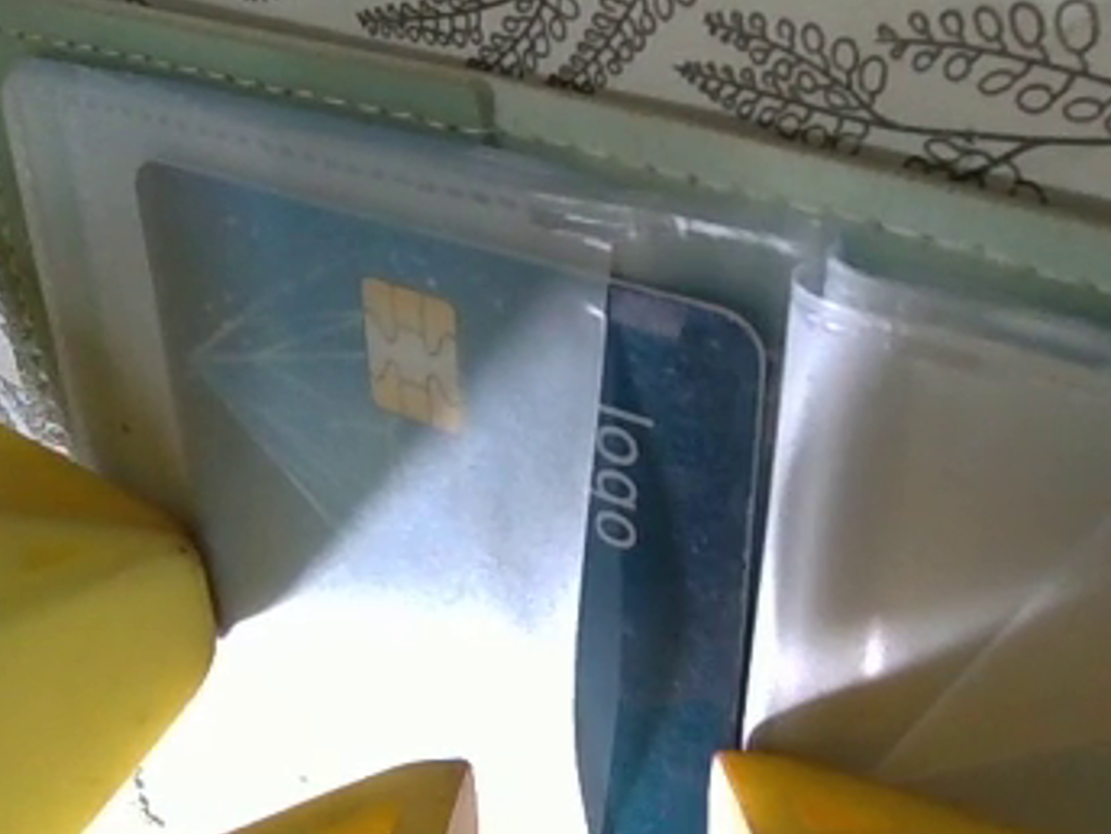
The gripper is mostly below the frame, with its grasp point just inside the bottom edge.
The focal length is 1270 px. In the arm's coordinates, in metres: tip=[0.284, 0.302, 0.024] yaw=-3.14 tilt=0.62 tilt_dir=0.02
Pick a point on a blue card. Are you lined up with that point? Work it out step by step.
Blue card: at (670, 531)
Spot straight below the gripper: (648, 758)
Offset right in the image ≈ 0.002 m
Offset up in the image ≈ 0.023 m
Image right, in the arm's axes = (cos(yaw), sin(yaw)) = (cos(-3.14), sin(-3.14)) = (-1.000, -0.002)
Image up, in the arm's axes = (-sin(yaw), cos(yaw)) = (0.002, -1.000)
Move = offset right · image right + offset up · image up = 0.002 · (-1.000, -0.002) + 0.023 · (0.002, -1.000) = (-0.002, -0.023) m
Target = tip + move = (0.284, 0.302) + (-0.002, -0.023) = (0.282, 0.279) m
Distance to move = √((-0.002)² + (-0.023)²) = 0.023 m
Lined up (within 0.02 m)? 0.023 ≥ 0.02, so no
